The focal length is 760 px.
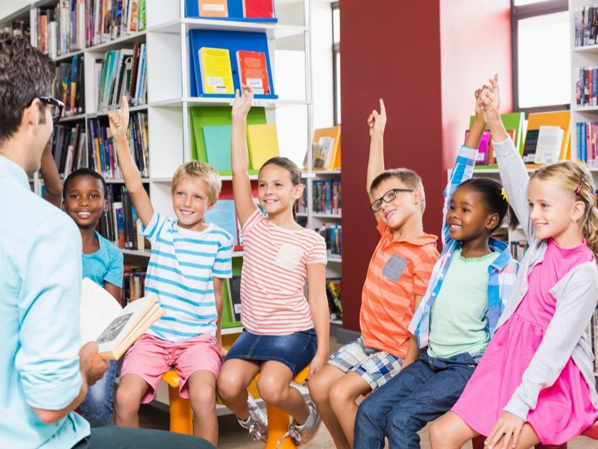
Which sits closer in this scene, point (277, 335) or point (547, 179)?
point (547, 179)

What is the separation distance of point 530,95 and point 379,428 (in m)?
3.67

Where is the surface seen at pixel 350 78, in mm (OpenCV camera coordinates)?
(371, -1040, 5406)

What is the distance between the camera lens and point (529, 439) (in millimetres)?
1940

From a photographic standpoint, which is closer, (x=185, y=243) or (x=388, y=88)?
(x=185, y=243)

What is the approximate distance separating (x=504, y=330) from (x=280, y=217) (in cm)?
103

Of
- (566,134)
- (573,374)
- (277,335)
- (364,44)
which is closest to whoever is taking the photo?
(573,374)

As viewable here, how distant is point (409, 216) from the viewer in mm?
2638

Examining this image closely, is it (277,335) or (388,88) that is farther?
(388,88)

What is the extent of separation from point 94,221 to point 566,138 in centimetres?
282

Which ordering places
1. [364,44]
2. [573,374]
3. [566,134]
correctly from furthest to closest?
[364,44] > [566,134] > [573,374]

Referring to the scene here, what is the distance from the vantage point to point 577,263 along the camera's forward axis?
6.66 feet

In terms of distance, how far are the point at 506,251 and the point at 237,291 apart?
1.42 meters

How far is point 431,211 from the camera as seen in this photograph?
4777mm

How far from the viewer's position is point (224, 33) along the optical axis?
11.1 ft

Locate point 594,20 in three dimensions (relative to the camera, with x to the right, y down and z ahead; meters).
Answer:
(1.61, -1.11, 4.14)

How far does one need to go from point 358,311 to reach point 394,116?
1445mm

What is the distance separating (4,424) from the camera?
1260 millimetres

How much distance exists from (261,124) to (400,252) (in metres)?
1.13

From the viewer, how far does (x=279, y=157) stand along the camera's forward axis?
296 cm

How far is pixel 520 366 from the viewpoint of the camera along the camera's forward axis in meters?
2.06

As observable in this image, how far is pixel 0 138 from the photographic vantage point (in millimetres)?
1333

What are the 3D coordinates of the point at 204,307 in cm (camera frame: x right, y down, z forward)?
(-35, 31, 285)
